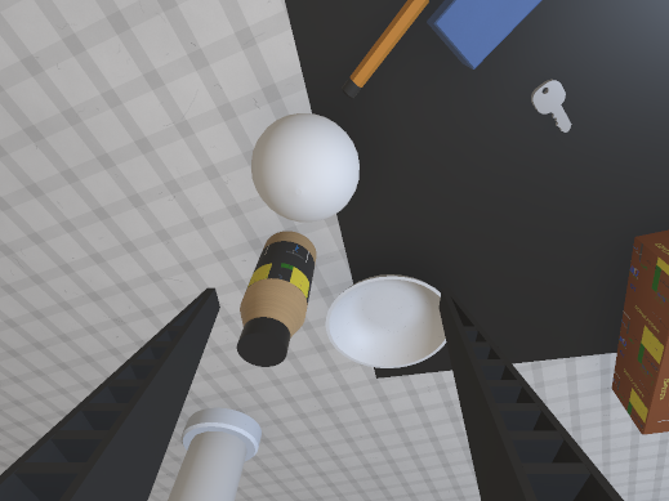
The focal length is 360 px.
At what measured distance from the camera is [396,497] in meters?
0.548

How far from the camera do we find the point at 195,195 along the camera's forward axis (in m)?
0.284

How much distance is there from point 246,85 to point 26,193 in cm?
19.7

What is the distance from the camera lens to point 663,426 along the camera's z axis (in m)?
0.329

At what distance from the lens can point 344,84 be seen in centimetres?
22.4

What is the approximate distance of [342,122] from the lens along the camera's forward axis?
24.4 centimetres

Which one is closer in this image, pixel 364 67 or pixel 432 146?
pixel 364 67

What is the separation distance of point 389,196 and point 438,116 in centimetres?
6.6

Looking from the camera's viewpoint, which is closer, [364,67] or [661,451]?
[364,67]

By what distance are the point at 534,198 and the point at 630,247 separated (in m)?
0.100

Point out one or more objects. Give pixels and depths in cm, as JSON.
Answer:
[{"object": "ball", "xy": [304, 168], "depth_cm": 19.7}, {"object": "bottle", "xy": [276, 298], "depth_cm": 23.5}, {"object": "bowl", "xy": [387, 322], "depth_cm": 34.1}, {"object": "key", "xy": [552, 102], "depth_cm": 22.3}, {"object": "pencil", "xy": [393, 34], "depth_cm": 20.4}]

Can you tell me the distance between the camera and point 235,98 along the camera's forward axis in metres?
0.241

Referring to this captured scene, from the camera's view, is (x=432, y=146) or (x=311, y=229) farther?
(x=311, y=229)

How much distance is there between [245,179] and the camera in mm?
273

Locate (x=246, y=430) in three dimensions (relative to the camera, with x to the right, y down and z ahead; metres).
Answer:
(-0.099, 0.206, 0.434)

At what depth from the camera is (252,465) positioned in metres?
0.512

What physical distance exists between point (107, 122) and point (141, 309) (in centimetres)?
17.5

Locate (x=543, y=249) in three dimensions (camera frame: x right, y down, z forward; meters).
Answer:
(0.172, -0.002, 0.289)
